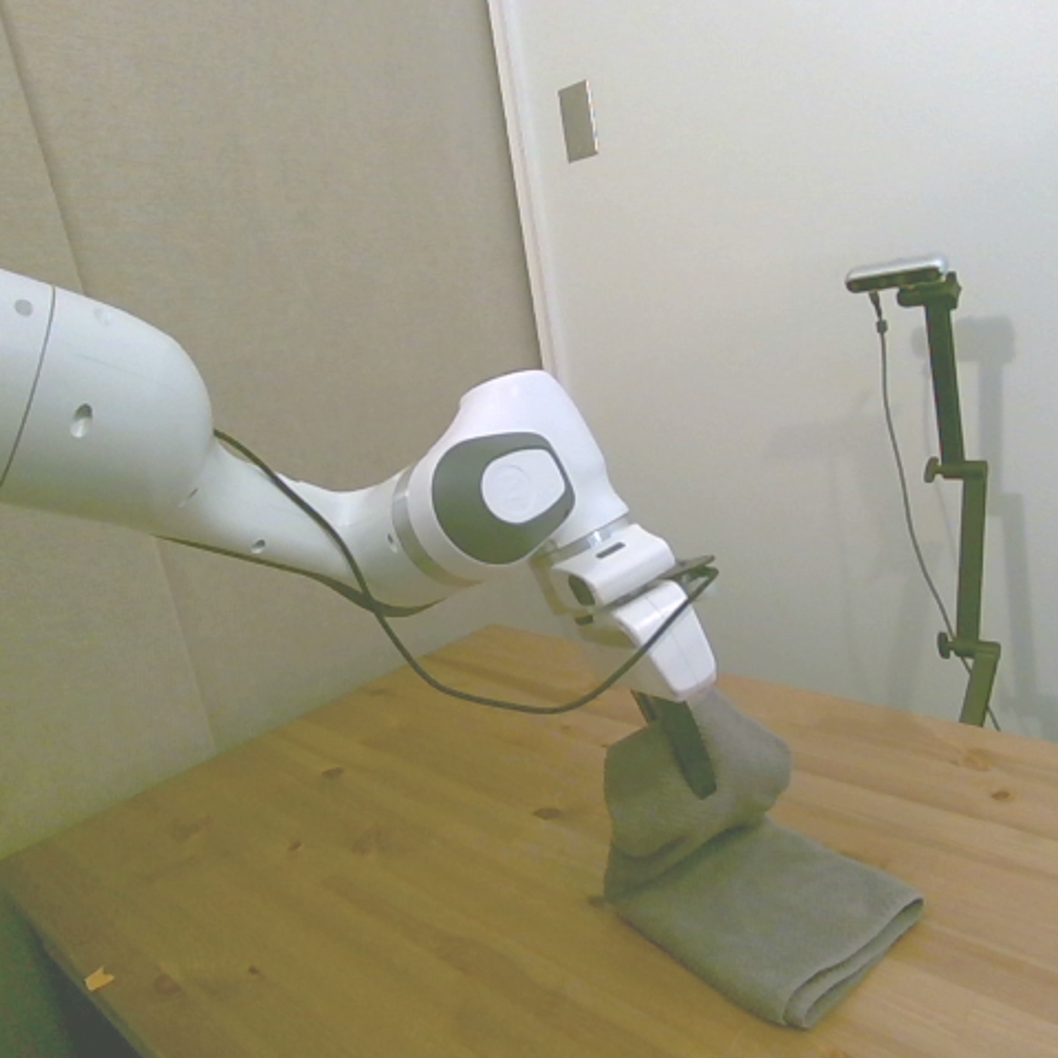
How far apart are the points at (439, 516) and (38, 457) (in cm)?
21.2
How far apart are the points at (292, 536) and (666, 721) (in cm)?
30.0
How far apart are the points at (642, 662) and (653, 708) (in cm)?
7.3
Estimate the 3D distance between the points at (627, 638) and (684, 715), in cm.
8.4
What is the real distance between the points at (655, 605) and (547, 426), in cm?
15.0
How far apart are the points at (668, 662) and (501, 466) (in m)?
0.169
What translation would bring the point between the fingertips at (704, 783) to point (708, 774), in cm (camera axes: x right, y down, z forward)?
0.3, -1.0, -0.9
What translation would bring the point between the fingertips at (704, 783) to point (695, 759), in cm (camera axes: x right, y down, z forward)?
-0.8, -2.3, -1.5
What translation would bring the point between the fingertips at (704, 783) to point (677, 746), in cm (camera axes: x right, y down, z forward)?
-2.2, -3.5, -2.2
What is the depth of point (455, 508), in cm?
54.2
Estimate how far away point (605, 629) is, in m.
0.668
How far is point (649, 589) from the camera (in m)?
0.591
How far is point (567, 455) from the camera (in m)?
0.622
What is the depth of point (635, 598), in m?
0.587
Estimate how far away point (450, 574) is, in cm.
57.3
